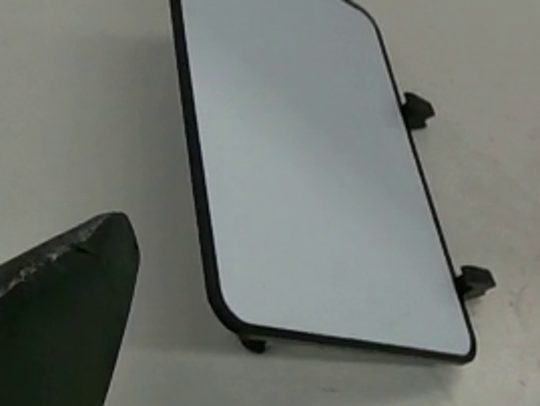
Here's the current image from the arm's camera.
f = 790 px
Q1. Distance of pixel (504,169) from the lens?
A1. 59.5 cm

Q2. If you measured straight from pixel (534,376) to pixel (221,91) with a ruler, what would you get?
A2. 27.8 cm

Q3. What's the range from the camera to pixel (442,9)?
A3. 67.7 cm

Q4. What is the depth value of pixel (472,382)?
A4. 51.0 cm

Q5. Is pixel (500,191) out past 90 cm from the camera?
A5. no

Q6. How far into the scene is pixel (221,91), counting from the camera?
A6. 44.4 cm

